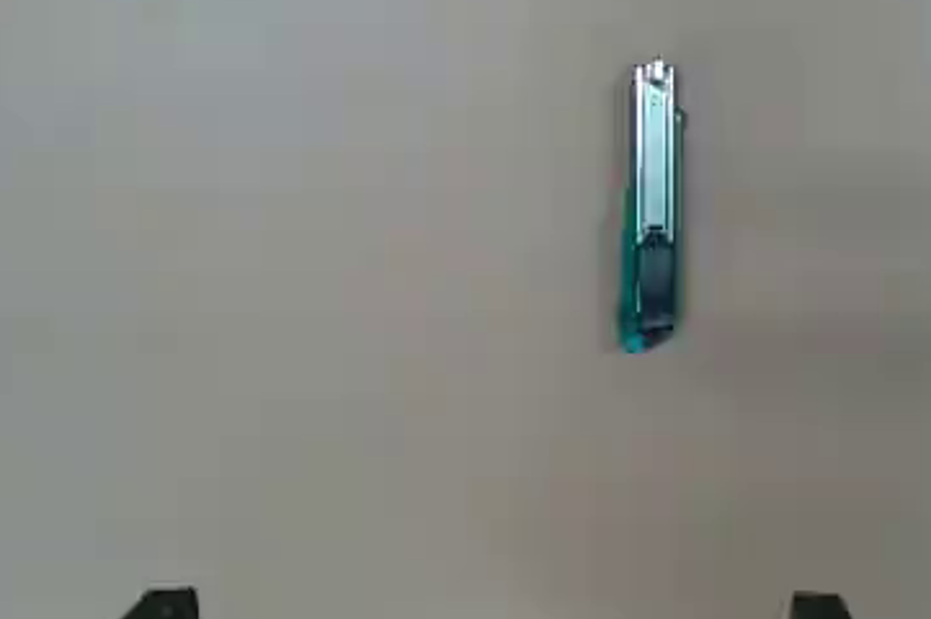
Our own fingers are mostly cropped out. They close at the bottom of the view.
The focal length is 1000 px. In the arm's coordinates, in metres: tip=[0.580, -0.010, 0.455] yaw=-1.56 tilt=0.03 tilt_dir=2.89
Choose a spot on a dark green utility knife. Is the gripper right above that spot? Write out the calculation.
Dark green utility knife: pixel (648, 272)
Spot straight below the gripper: (559, 248)
Offset right in the picture ≈ 0.053 m
Offset up in the picture ≈ -0.013 m
Picture right, in the arm's axes = (cos(yaw), sin(yaw)) = (cos(-1.56), sin(-1.56)) = (0.011, -1.000)
Picture up, in the arm's axes = (-sin(yaw), cos(yaw)) = (1.000, 0.011)
Move = offset right × picture right + offset up × picture up = 0.053 × (0.011, -1.000) + (-0.013) × (1.000, 0.011) = (-0.012, -0.053) m
New position = tip + move = (0.580, -0.010) + (-0.012, -0.053) = (0.568, -0.063) m
Length of the move = √((-0.012)² + (-0.053)²) = 0.054 m
Lined up (within 0.02 m)? 0.054 ≥ 0.02, so no
